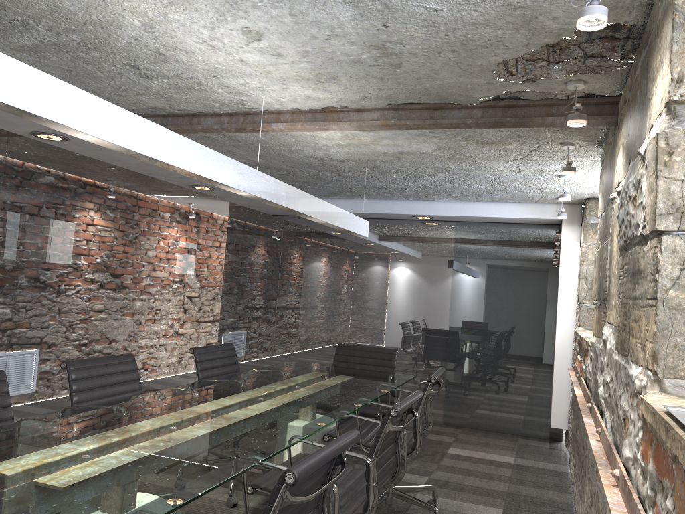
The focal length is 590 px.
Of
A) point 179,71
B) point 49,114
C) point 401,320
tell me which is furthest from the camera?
point 401,320

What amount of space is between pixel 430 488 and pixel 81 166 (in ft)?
11.5

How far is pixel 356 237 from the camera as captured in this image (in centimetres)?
628

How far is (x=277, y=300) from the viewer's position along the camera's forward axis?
257 inches

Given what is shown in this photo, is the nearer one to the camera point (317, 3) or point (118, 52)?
point (317, 3)

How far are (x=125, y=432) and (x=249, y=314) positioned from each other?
4604 mm

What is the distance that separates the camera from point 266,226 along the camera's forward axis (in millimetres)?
6640

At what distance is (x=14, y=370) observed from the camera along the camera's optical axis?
4.17 meters

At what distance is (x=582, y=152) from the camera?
136 inches

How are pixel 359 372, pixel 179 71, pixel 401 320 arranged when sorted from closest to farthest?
pixel 179 71 < pixel 359 372 < pixel 401 320

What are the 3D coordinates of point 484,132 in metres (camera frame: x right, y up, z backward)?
(0.77, 0.67, -3.20)

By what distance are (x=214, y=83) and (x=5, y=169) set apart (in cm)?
214

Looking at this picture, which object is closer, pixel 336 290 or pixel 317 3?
pixel 317 3

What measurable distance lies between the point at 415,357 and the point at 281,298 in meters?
1.61

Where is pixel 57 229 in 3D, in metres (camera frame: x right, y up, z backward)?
(-2.15, 0.21, -4.47)

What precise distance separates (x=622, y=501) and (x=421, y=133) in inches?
89.6

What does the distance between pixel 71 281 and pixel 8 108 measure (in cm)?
350

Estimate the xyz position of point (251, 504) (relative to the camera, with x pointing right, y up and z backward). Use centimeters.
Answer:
(-52, -140, -335)

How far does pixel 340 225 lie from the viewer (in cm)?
363

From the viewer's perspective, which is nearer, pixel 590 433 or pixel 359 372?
pixel 590 433

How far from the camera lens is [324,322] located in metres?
6.33

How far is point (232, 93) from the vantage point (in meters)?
2.85

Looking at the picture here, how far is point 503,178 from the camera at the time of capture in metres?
4.36
